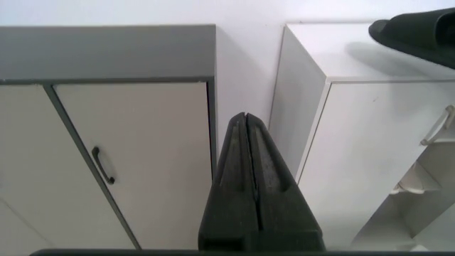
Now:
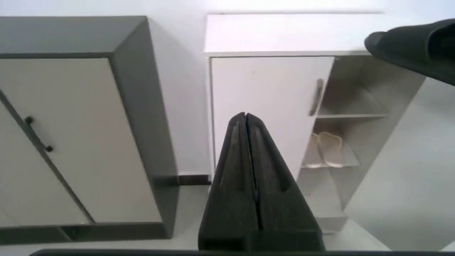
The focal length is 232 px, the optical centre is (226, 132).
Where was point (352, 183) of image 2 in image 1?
[428, 209]
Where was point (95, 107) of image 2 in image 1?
[176, 137]
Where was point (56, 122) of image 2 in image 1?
[125, 153]
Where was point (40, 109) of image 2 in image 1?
[110, 139]
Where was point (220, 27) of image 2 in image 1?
[315, 41]
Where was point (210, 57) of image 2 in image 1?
[331, 83]
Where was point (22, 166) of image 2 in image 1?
[76, 198]
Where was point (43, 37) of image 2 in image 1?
[115, 54]
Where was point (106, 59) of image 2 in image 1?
[205, 84]
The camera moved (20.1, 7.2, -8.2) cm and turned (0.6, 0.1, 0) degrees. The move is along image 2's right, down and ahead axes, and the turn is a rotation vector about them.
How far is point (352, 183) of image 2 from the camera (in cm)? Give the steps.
In image 1: (428, 209)
Lens distortion: small
Corrected for the turn = (428, 209) rotated by (-0.6, -0.1, 0) degrees = (428, 212)
Shift in x = 428 − 352 = 76 px
Pixels from centre = 428 − 226 = 202 px
Depth = (focal length × move right − pixels from centre × move ahead) / shift = (232 × 20.1 − 202 × (-8.2)) / 76 = (4663.2 − (-1656.4)) / 76 = 6319.6 / 76 = 83.2 cm
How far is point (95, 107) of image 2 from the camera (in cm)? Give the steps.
In image 1: (176, 137)
Lens distortion: small
Corrected for the turn = (176, 137) rotated by (-0.6, -0.1, 0) degrees = (176, 139)
Shift in x = 176 − 95 = 81 px
Pixels from centre = 176 − 226 = -50 px
Depth = (focal length × move right − pixels from centre × move ahead) / shift = (232 × 20.1 − (-50) × (-8.2)) / 81 = (4663.2 − 410) / 81 = 4253.2 / 81 = 52.5 cm
